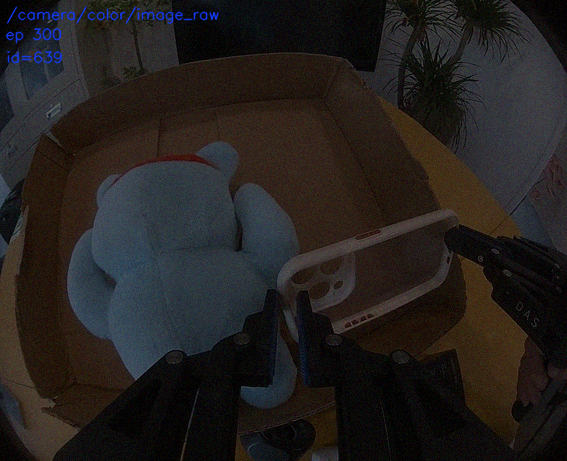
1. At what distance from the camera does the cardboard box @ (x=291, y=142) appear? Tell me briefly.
Maybe 25.2 centimeters.
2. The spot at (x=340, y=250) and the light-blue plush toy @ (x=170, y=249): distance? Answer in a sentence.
That's roughly 9.4 centimeters.
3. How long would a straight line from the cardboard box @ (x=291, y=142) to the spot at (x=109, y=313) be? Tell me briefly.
Close to 25.5 centimeters.
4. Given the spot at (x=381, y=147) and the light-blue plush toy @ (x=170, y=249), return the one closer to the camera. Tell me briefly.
The light-blue plush toy @ (x=170, y=249), I think.
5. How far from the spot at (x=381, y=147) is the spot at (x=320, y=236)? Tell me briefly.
Estimated: 12.2 centimeters.
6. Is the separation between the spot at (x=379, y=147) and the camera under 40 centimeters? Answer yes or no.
yes
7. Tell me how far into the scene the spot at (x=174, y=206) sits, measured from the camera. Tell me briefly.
Somewhere near 12.2 centimeters.
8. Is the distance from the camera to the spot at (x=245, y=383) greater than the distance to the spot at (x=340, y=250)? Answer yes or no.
no
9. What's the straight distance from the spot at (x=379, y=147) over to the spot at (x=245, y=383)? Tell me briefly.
approx 24.6 centimeters
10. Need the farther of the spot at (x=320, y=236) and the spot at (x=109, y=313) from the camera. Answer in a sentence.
The spot at (x=320, y=236) is the farther one.
